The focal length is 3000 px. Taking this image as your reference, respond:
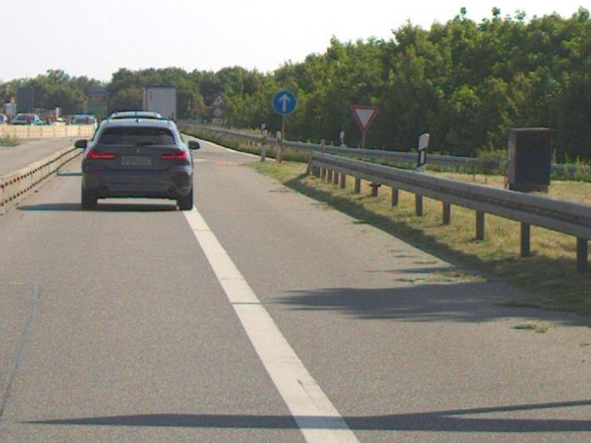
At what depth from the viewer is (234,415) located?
620 inches

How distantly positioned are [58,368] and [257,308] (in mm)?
5877

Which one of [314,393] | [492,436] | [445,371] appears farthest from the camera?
[445,371]

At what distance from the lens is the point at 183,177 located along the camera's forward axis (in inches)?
1816

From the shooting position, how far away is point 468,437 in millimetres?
14839

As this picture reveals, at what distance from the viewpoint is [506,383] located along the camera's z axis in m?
17.8

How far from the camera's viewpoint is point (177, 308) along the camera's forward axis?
24.3 m

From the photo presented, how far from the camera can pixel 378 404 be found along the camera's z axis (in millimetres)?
16374

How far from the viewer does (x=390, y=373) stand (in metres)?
18.4

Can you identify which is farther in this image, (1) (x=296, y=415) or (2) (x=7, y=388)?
(2) (x=7, y=388)

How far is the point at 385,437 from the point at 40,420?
72.1 inches

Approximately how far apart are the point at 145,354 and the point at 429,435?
5023 mm

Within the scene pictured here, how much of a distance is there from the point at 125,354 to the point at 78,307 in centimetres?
453

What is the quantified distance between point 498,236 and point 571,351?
16.1 metres

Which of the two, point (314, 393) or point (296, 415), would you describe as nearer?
point (296, 415)

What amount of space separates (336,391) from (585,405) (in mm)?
1533

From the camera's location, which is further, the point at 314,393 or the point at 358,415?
the point at 314,393

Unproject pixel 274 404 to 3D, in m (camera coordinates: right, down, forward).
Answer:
(-0.11, 0.99, 16.32)

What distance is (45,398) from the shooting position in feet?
53.7

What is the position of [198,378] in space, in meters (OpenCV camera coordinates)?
(-0.58, 0.94, 17.93)

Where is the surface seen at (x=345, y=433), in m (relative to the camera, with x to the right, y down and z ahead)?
(0.25, 1.05, 14.94)

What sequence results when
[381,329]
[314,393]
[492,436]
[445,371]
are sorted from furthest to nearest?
[381,329] > [445,371] > [314,393] > [492,436]

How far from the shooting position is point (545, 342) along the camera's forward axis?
20945 mm
